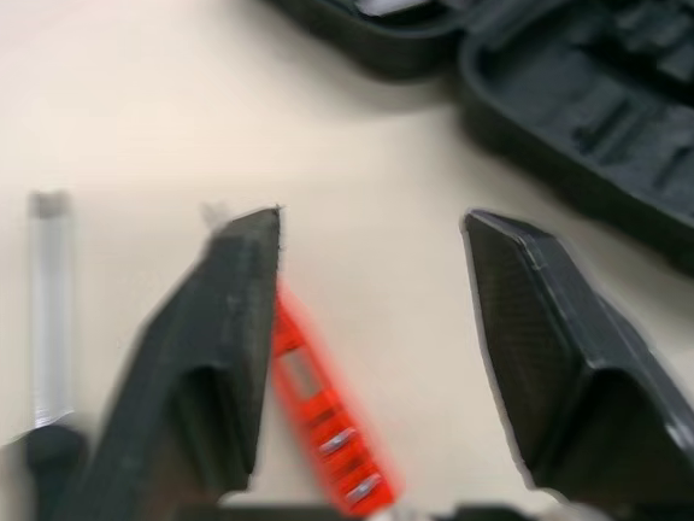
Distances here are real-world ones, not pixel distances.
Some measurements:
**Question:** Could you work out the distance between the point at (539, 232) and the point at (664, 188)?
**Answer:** I'd say 14.8 centimetres.

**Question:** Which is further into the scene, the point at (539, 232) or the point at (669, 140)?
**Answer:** Farther: the point at (669, 140)

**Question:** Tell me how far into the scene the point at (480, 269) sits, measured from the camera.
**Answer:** Looks like 9.1 centimetres.

